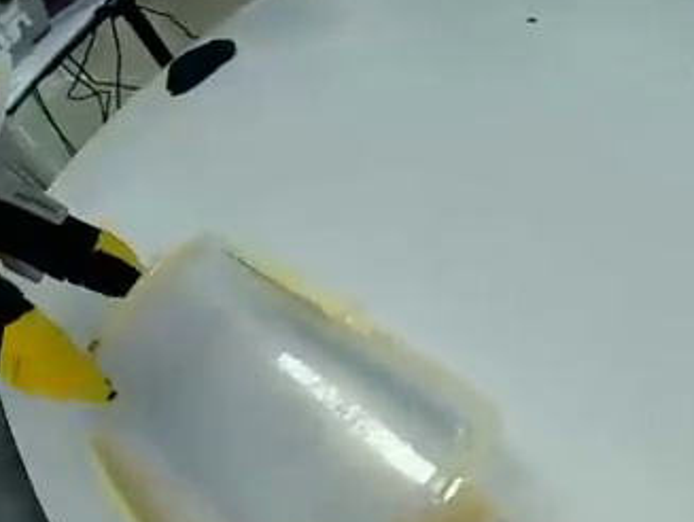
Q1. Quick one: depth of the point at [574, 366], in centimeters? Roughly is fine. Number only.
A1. 19

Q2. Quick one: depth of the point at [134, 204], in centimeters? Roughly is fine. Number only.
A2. 40

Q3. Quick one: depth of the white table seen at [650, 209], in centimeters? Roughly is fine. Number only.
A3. 22

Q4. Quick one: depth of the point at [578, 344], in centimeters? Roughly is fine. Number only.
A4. 19

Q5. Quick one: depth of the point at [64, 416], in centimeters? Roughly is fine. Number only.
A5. 28

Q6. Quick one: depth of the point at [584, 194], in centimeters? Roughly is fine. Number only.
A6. 24

